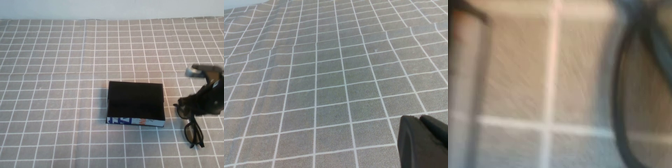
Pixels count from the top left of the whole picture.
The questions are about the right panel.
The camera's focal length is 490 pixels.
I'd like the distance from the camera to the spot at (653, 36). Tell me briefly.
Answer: The estimated depth of the spot at (653, 36) from the camera is 16.9 centimeters.
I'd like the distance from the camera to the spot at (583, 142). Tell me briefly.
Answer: The estimated depth of the spot at (583, 142) from the camera is 17.8 centimeters.
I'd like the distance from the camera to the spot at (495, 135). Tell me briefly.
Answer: The estimated depth of the spot at (495, 135) from the camera is 18.0 centimeters.
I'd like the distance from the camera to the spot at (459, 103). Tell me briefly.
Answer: The estimated depth of the spot at (459, 103) from the camera is 16.4 centimeters.
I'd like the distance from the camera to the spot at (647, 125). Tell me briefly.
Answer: The estimated depth of the spot at (647, 125) from the camera is 17.4 centimeters.
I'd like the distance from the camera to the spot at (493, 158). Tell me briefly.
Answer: The estimated depth of the spot at (493, 158) from the camera is 18.1 centimeters.
